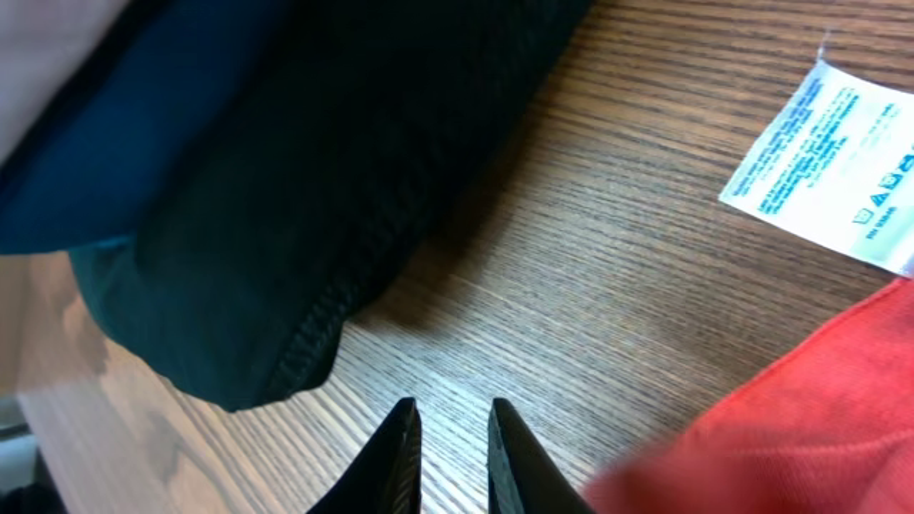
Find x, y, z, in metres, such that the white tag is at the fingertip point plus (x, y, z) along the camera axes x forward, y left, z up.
(0.006, -0.082, 0.052)

